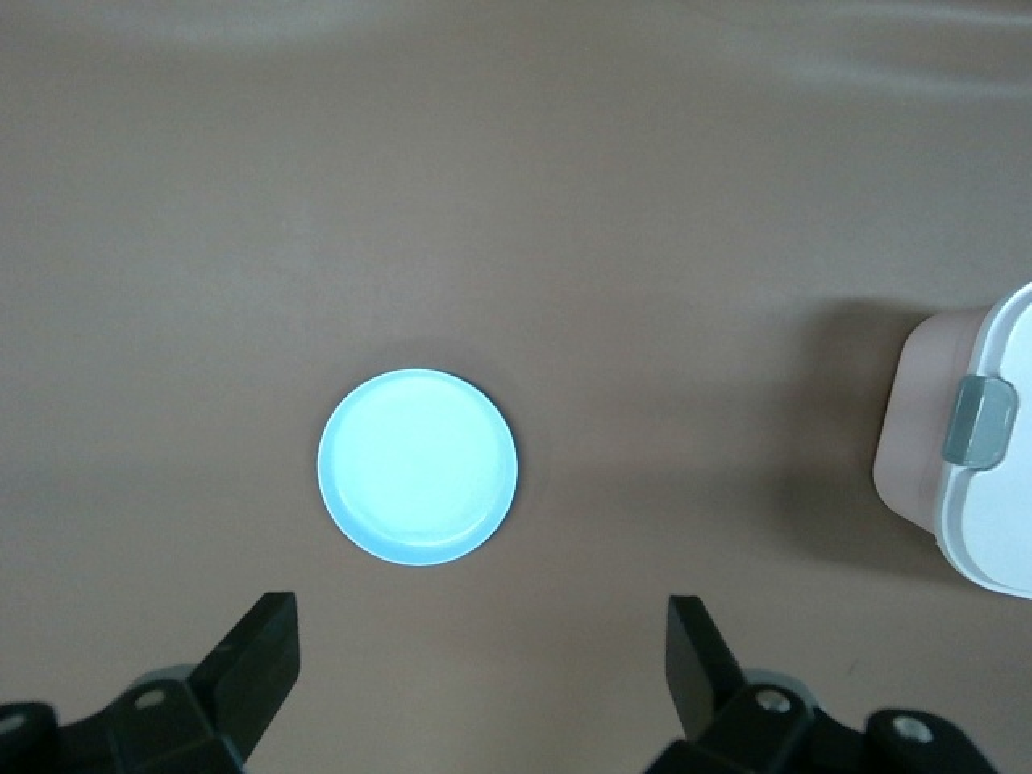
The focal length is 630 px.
[request] Teleop here, how wide is the blue plate so I can set the jaws? [metres] Number only.
[reply] 0.187
[request] Estimate how far from the lens the blue plate is. [metres] Number only.
[reply] 0.595
